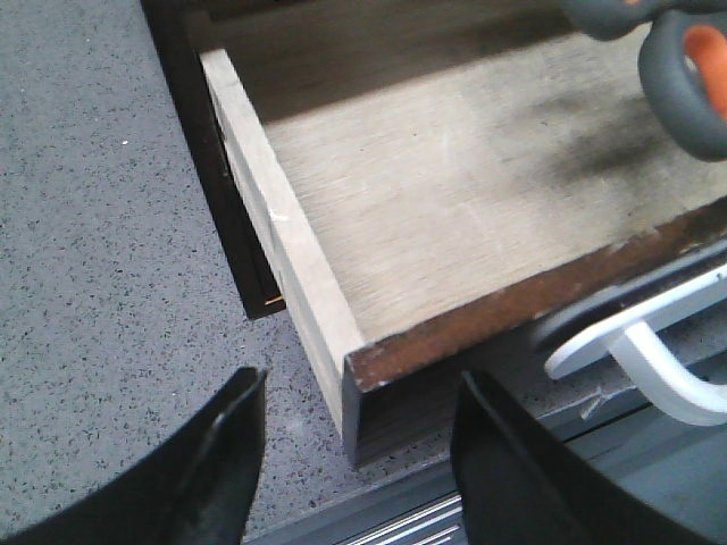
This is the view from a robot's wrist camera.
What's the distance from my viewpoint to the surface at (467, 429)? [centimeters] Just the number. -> 10.6
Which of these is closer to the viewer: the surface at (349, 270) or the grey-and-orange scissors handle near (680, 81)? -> grey-and-orange scissors handle near (680, 81)
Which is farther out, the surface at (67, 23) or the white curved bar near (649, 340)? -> surface at (67, 23)
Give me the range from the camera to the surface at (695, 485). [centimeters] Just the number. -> 109.1
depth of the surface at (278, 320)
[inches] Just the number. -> 13.1
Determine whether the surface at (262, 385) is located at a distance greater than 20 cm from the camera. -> No.
